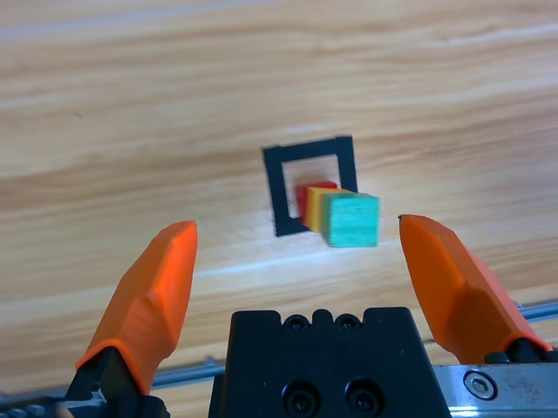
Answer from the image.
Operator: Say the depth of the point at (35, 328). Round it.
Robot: 16 inches.
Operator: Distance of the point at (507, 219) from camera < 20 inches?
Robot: Yes.
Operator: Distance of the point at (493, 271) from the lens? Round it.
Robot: 17 inches.
